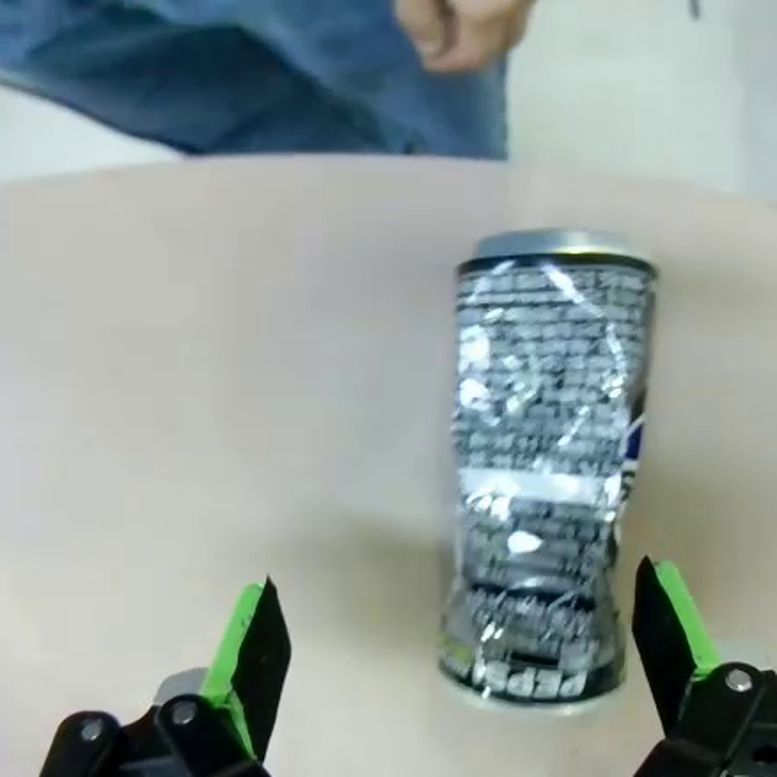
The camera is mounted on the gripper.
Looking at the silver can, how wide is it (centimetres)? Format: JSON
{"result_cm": 4.3}
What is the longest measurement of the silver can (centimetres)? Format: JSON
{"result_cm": 11.2}
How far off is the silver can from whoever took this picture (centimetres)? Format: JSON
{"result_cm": 14.2}
